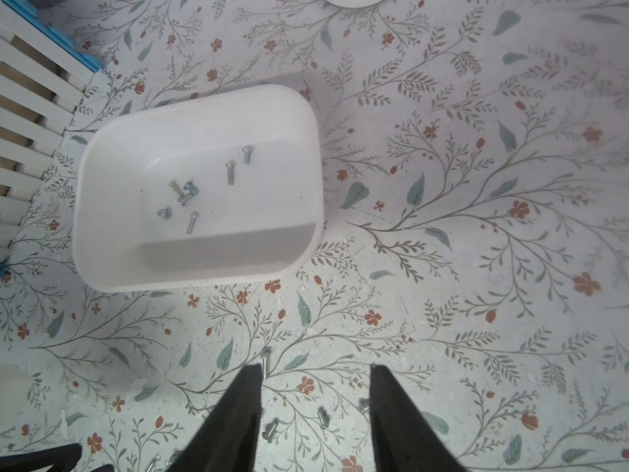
Question: how far should the hand go to the side and up or down to be in front of the screw at pixel (x=268, y=433)
Answer: left 4 cm / down 19 cm

Question: what's the forward distance to the screw at pixel (x=268, y=433) from the fingertips along the gripper's axis
Answer: approximately 8 cm

